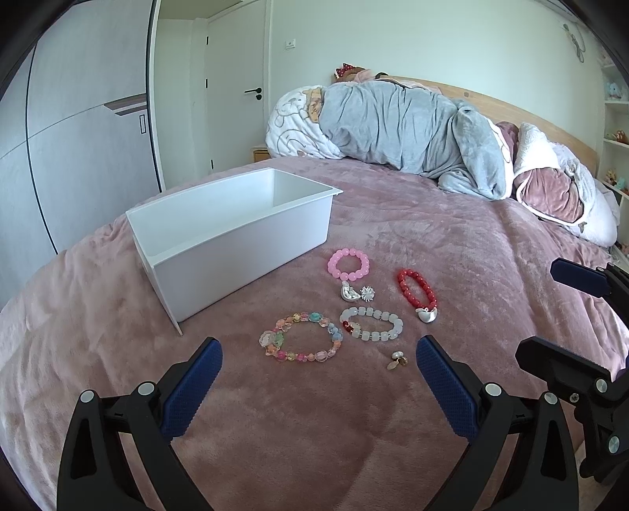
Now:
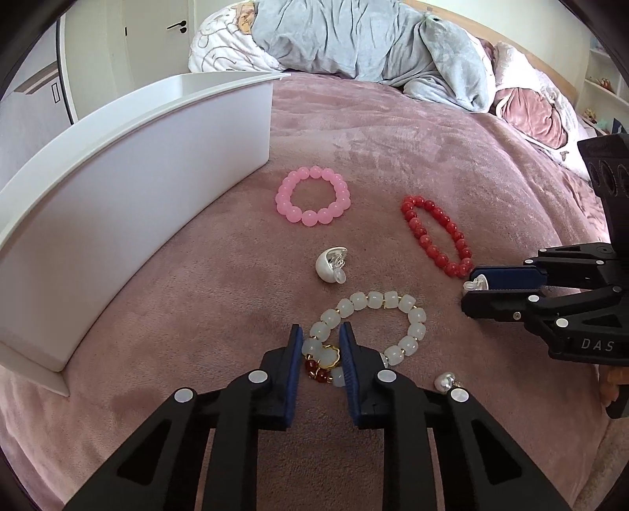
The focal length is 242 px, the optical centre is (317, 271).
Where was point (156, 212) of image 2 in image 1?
[265, 257]
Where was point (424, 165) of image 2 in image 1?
[422, 250]
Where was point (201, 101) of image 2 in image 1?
[296, 206]
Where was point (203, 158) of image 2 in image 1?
[292, 235]
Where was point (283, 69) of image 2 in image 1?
[343, 156]
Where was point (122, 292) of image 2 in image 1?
[236, 292]
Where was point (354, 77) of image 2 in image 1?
[399, 169]
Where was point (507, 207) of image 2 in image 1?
[475, 276]
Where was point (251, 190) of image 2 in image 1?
[314, 257]
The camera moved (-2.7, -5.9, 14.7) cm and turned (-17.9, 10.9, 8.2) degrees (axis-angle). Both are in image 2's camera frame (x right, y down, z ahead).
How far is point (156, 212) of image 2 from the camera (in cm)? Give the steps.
Match in image 1: (265, 257)
Lens distortion: too large to triangulate
Estimated depth ≈ 13.3 cm
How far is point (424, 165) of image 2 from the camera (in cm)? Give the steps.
Match in image 1: (422, 250)
Lens distortion: too large to triangulate
Estimated depth ≈ 23.7 cm
